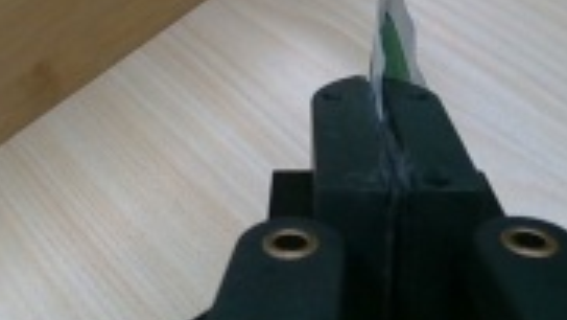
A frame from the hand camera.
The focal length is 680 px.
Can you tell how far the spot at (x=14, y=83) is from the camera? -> Roughly 23.9 cm.
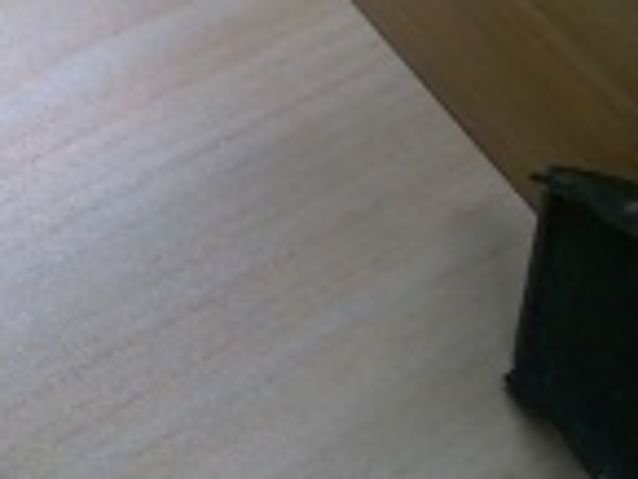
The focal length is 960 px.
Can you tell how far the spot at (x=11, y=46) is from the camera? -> Roughly 14.5 cm.
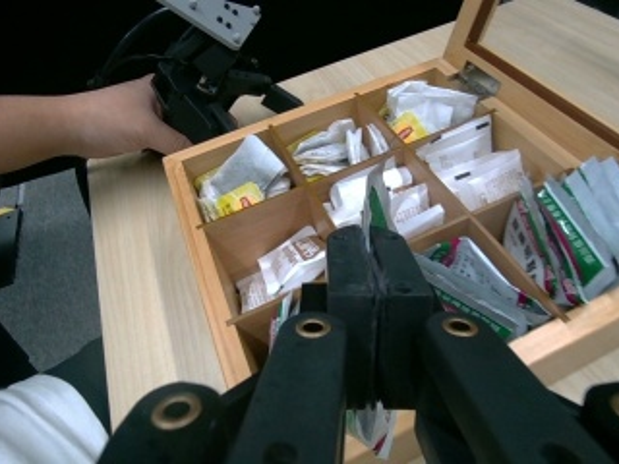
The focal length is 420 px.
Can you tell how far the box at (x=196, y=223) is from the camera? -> Roughly 25.4 cm.
